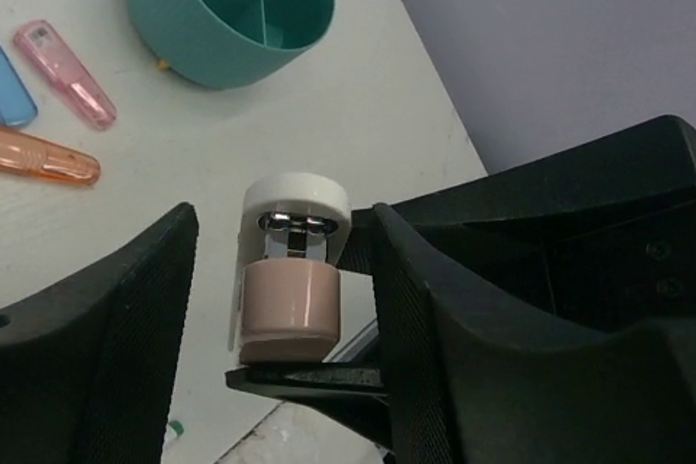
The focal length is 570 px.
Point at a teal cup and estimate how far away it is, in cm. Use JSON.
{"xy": [219, 45], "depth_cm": 39.0}
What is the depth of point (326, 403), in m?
0.158
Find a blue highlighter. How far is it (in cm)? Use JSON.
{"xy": [6, 100], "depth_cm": 34.8}
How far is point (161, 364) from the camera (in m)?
0.119
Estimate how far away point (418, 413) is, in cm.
9.4
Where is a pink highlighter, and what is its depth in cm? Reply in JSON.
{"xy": [35, 39], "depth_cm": 37.2}
